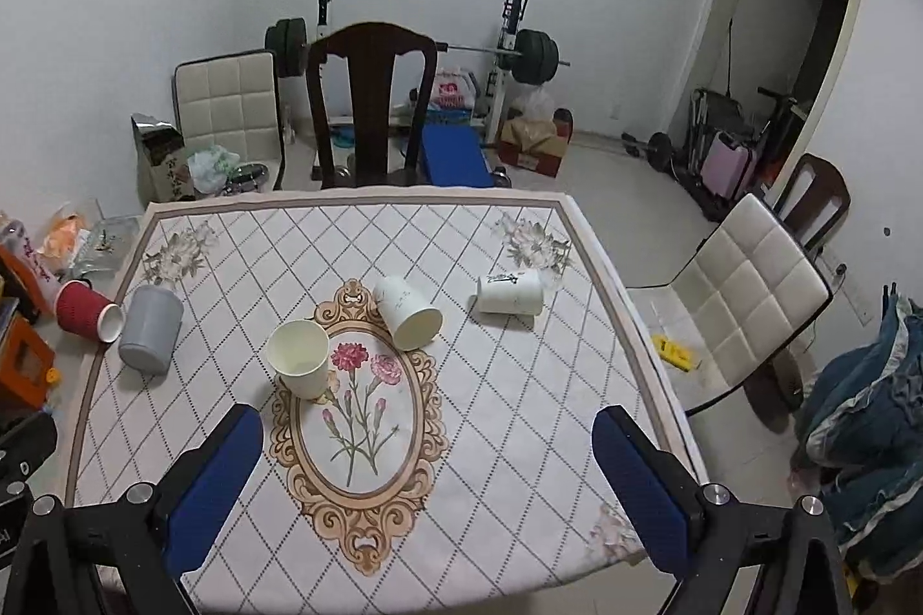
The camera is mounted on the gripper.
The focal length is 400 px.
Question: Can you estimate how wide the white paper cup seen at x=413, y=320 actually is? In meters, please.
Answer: 0.061 meters

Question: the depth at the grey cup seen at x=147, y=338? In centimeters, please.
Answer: 42.4 centimeters

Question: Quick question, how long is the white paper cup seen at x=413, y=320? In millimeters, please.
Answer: 104 millimeters

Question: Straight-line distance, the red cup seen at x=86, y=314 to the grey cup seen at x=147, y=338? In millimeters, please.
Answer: 150 millimeters

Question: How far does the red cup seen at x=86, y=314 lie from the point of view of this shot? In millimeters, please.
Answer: 436 millimeters

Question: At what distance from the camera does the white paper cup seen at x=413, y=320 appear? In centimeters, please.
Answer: 49.8 centimeters

